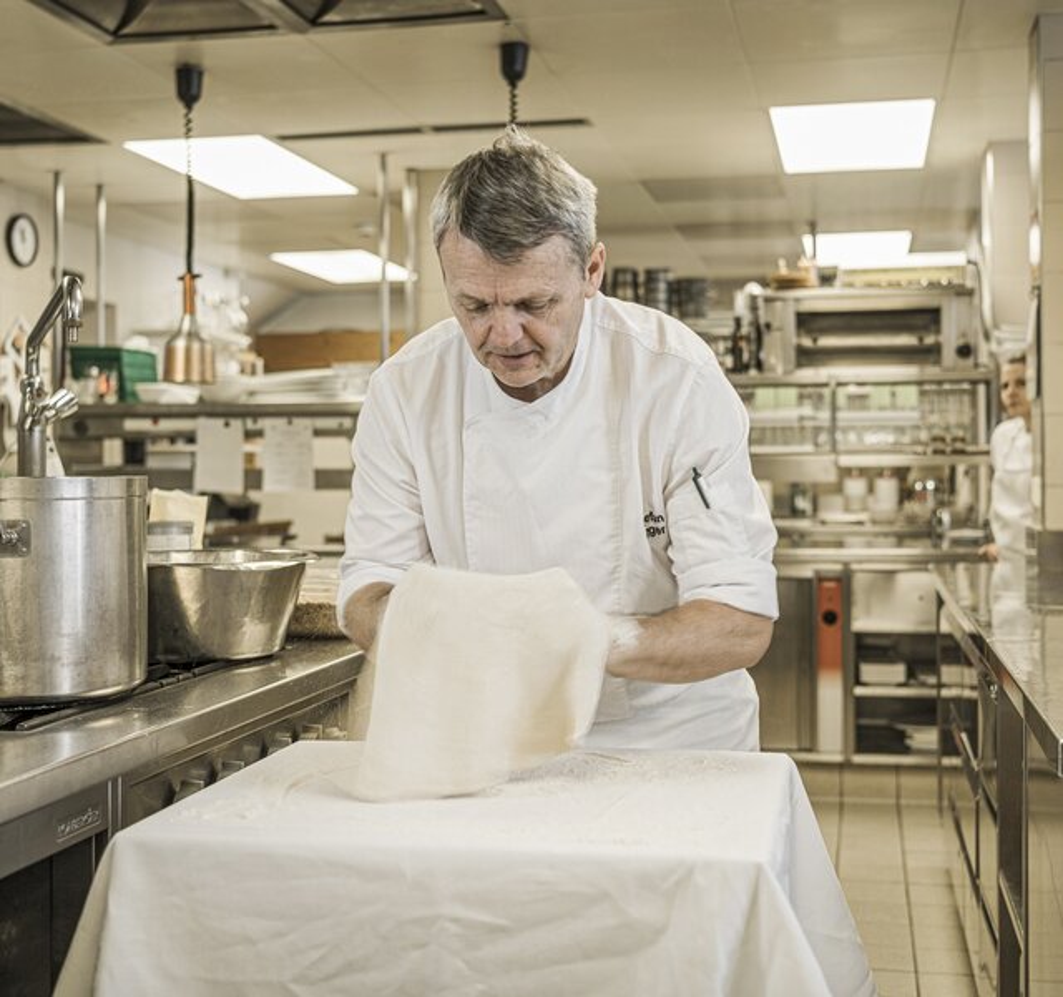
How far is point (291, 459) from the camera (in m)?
4.96
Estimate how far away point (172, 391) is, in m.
5.07
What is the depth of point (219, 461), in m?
4.94
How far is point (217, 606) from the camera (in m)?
2.41
